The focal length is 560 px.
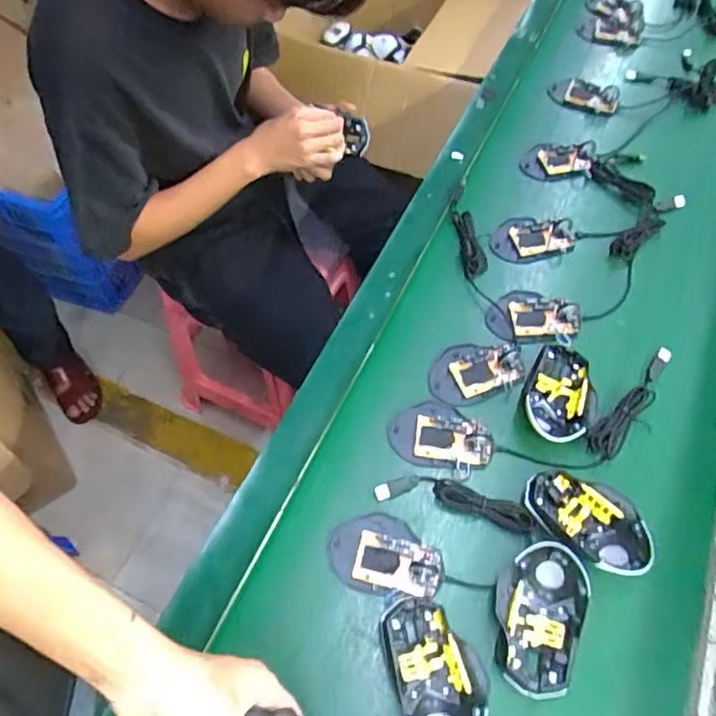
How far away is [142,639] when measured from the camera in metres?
0.368

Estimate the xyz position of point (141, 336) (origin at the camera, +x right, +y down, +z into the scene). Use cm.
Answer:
(-58.1, -5.8, 151.8)

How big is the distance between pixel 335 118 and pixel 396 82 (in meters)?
0.312

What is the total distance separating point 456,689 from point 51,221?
124.0 centimetres

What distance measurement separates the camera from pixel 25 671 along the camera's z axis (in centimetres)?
36.2

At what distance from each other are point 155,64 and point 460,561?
65.5 cm

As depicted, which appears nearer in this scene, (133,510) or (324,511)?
(324,511)

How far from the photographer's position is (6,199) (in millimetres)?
1210

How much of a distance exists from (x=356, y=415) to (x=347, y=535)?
0.130 m

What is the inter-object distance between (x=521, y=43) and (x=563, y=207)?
0.378 metres

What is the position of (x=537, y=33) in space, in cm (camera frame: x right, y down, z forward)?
(31.0, -56.0, 97.3)

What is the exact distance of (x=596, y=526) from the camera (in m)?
0.550

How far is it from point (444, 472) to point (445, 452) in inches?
0.80

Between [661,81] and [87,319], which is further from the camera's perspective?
[87,319]

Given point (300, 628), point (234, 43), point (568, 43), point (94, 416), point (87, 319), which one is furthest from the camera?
point (87, 319)

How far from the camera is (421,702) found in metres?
0.476

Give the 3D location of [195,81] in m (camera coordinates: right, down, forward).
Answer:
(-0.214, -0.365, 0.745)

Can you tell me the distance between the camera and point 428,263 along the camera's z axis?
0.723 metres

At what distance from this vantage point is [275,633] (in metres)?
0.515

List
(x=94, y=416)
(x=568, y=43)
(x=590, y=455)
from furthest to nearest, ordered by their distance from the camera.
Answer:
(x=94, y=416) → (x=568, y=43) → (x=590, y=455)

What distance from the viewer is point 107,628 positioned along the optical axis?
0.360 meters

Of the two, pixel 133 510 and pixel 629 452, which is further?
pixel 133 510

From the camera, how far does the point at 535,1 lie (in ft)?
3.313
